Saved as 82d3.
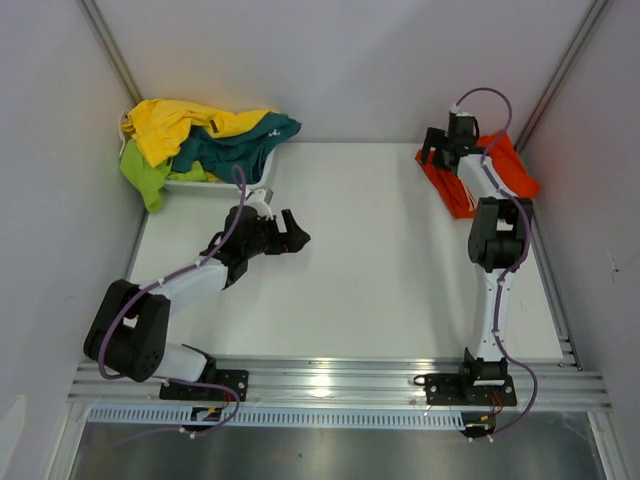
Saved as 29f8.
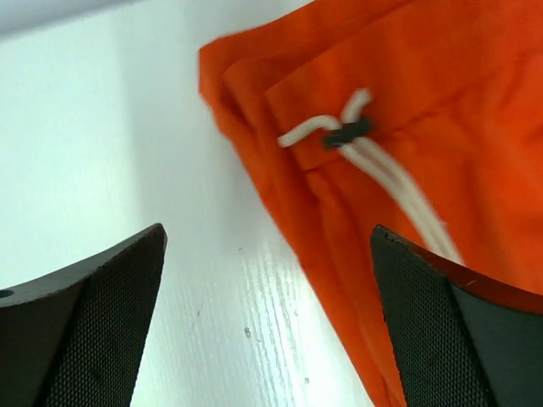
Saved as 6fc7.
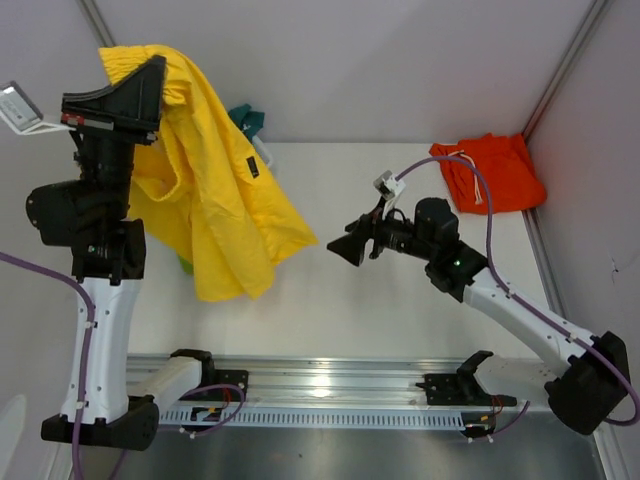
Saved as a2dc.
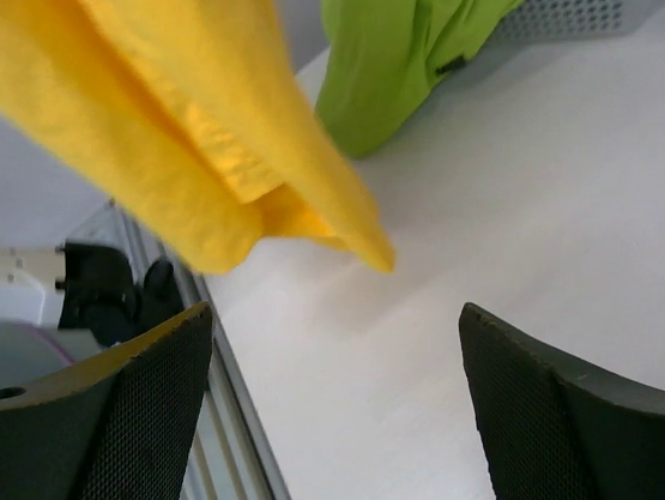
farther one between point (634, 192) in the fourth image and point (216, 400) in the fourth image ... point (216, 400) in the fourth image
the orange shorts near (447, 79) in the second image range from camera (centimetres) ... 19.0
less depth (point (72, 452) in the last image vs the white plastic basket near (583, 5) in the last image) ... point (72, 452) in the last image
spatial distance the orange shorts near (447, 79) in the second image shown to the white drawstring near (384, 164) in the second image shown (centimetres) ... 5.5
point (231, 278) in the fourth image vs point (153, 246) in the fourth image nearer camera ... point (231, 278) in the fourth image
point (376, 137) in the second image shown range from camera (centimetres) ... 19.5
